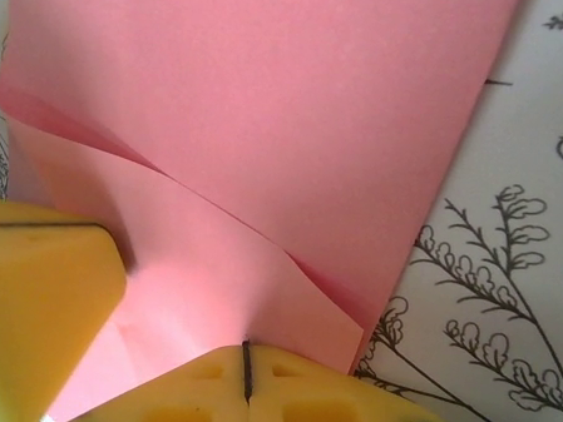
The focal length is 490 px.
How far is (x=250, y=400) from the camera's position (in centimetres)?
7.2

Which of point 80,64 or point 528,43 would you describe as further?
point 80,64

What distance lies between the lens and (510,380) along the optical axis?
0.231ft

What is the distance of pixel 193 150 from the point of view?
8.5 centimetres

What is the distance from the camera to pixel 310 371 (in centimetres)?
8.1

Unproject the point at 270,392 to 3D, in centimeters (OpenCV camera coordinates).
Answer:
(-0.2, 2.6, 7.3)

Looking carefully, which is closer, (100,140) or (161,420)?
(161,420)

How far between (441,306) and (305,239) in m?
0.022

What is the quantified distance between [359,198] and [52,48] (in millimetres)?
70

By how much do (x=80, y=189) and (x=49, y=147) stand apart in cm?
1.2

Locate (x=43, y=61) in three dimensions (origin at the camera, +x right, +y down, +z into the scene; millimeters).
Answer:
(-50, -32, 98)

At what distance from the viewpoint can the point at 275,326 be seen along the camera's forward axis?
0.289ft

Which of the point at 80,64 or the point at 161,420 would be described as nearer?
the point at 161,420

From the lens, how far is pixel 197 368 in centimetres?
8.1

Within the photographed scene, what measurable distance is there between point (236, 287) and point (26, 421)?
4.1 cm

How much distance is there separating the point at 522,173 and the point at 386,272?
23mm

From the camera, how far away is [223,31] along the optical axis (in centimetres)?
7.5

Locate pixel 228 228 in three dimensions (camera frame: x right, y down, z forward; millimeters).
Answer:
(-9, 3, 86)

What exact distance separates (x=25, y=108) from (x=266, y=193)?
0.065 meters

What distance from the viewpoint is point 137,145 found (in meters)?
0.092

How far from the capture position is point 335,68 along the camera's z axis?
0.068 meters
